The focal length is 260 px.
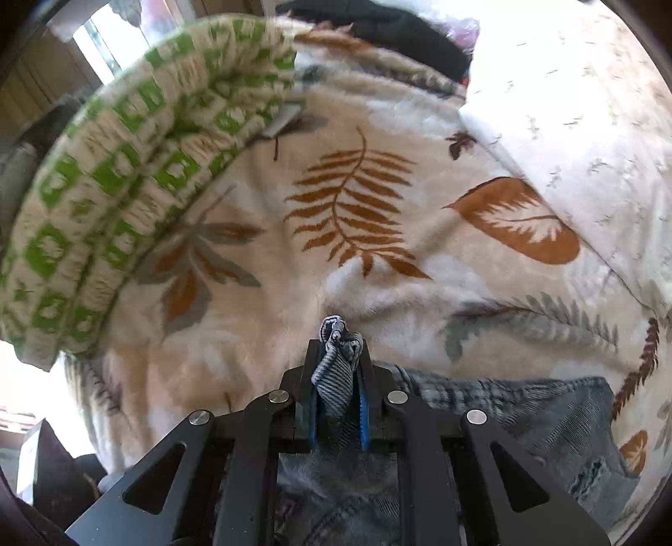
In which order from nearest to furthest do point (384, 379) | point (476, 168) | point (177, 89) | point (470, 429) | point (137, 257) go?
point (470, 429)
point (384, 379)
point (177, 89)
point (137, 257)
point (476, 168)

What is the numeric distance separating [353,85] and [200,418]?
14.50 inches

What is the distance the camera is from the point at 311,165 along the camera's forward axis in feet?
0.793

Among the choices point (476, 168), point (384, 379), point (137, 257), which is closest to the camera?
point (384, 379)

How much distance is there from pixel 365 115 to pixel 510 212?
195 mm

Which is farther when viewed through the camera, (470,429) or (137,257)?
(137,257)

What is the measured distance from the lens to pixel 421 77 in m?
0.249

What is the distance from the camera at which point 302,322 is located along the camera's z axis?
177 mm

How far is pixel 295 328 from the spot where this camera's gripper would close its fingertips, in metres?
0.056

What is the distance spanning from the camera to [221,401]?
6.62 inches

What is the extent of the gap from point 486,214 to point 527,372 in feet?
0.479

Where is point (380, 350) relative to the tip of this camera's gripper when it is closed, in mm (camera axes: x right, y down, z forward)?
(32, 14, 49)

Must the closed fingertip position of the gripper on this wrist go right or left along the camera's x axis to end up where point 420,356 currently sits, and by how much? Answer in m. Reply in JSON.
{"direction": "right", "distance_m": 0.062}

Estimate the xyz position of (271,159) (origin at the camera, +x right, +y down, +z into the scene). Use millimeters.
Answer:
(-67, -129, 249)

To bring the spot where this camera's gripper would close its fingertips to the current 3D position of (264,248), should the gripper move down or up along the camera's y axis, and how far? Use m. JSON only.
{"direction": "up", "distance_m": 0.063}

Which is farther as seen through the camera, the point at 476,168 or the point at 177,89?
the point at 476,168

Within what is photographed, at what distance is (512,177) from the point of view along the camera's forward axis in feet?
0.715

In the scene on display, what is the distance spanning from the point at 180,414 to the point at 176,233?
0.562 ft

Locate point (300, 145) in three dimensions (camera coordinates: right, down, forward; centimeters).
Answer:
(-3.7, -14.8, 25.4)

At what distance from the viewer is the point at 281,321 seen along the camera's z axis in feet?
0.608

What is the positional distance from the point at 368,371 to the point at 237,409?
0.432 ft

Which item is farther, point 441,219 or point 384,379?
point 441,219

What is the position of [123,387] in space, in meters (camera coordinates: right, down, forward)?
(-0.200, 0.102, 0.168)

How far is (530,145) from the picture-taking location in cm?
17.7

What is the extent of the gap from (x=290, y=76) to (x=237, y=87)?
68 millimetres

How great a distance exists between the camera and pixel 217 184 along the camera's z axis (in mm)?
242

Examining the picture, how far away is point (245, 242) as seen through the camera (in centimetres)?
21.6
